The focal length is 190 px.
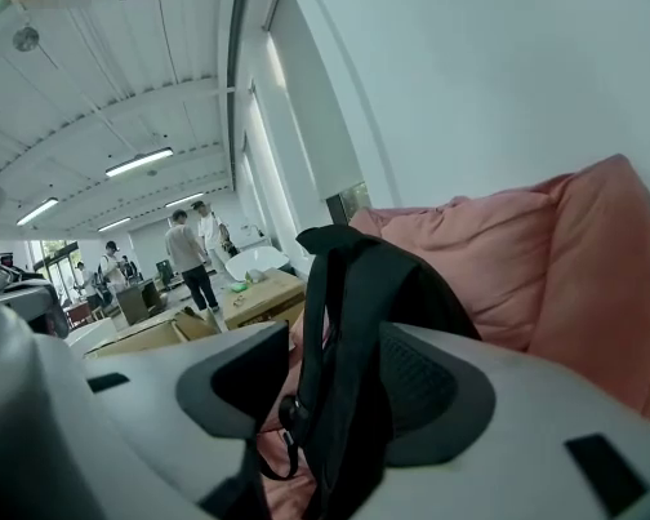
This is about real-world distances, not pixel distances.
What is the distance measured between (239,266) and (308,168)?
1.594 m

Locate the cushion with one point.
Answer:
[535, 257]

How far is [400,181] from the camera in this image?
491mm

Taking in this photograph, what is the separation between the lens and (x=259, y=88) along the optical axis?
3.460 feet

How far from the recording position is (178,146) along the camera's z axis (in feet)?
9.285

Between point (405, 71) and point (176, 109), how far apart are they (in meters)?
3.283

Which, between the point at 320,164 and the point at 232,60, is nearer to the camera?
the point at 320,164

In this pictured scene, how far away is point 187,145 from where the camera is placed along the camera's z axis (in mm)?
2944

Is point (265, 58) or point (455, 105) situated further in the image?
point (265, 58)

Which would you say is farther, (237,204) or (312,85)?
(237,204)

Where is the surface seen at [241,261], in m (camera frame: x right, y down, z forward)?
(-1.110, 0.036, 2.495)

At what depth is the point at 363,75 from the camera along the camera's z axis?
1.321 feet

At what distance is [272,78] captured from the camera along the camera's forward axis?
1.068m

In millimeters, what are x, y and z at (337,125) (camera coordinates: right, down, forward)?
(62, -697, 862)

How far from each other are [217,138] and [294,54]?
3274 mm

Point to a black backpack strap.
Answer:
[348, 347]

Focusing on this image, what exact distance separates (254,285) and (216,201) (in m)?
3.770

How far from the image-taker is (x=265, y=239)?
3.383 meters

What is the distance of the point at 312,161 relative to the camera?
4.091 feet
